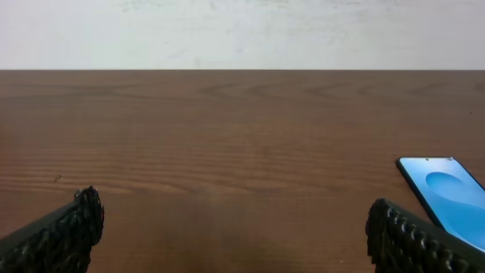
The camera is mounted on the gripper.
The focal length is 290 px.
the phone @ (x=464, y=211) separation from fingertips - 314 millimetres
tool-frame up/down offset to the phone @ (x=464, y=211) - 143 millimetres down
